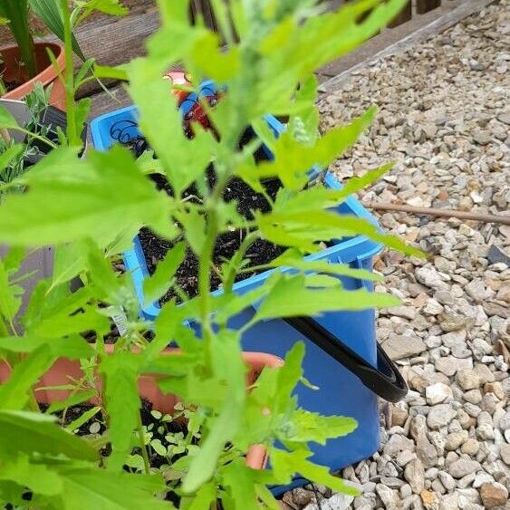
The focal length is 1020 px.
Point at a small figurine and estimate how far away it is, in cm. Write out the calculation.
Pixel: (193, 101)
Endpoints: (179, 71), (205, 129)
Size in pixels = sqrt((205 - 179)^2 + (129 - 71)^2) = 64 px
Actual size: about 8.0 cm
Distance from the camera = focal length * actual size / size in pixels = 1020 * 8.0 / 64 = 127.5 cm
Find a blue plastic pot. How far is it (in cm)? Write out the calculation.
Pixel: (284, 335)
Endpoints: (119, 110), (377, 447)
Size in pixels = sqrt((377 - 119)^2 + (447 - 110)^2) = 424 px
Actual size: about 43.2 cm
Distance from the camera = focal length * actual size / size in pixels = 1020 * 43.2 / 424 = 103.9 cm
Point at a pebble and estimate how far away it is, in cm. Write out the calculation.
Pixel: (403, 346)
Endpoints: (382, 348), (425, 345)
Size in pixels = sqrt((425 - 382)^2 + (348 - 345)^2) = 43 px
Actual size: about 5.2 cm
Distance from the camera = focal length * actual size / size in pixels = 1020 * 5.2 / 43 = 123.3 cm
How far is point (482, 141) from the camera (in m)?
1.603
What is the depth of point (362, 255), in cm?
97.0
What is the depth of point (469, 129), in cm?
163.8
